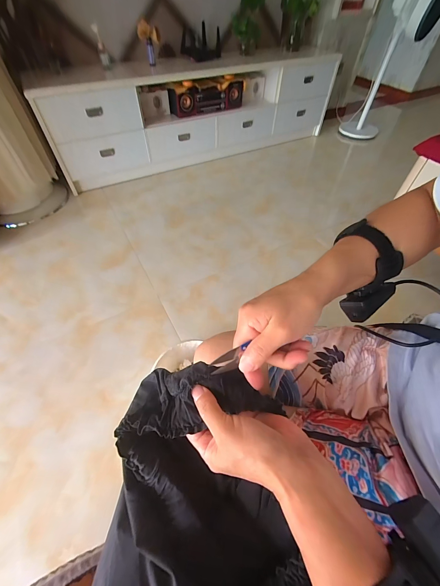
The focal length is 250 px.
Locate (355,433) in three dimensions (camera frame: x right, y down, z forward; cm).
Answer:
(16.9, 17.6, 31.3)

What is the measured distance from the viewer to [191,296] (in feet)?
3.318

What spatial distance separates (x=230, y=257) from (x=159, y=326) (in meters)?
0.460

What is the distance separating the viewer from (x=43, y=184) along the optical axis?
119.1 centimetres

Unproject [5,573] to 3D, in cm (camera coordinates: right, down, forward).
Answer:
(-46.6, 61.0, 54.3)

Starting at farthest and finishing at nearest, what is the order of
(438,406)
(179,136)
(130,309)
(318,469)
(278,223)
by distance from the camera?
(179,136)
(278,223)
(130,309)
(438,406)
(318,469)

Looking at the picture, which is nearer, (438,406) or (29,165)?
(438,406)

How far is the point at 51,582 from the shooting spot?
30.1 centimetres

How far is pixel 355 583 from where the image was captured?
0.156 m

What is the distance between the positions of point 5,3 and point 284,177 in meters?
1.513

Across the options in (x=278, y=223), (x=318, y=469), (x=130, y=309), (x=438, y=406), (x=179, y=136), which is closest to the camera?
(x=318, y=469)

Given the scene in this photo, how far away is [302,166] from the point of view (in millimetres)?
1709

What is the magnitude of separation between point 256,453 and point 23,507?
0.753 metres

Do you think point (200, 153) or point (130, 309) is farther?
point (200, 153)

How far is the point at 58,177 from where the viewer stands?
1272mm

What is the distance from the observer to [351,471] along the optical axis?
0.275 m

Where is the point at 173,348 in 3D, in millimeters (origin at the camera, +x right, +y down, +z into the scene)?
(-135, 160, 720)

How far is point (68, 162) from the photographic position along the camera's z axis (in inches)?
49.32

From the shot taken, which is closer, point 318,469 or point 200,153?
point 318,469

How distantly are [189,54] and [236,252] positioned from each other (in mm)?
1149

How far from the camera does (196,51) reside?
131.5 centimetres

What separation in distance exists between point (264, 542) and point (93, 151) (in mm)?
1573

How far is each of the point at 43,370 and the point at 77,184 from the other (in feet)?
3.310
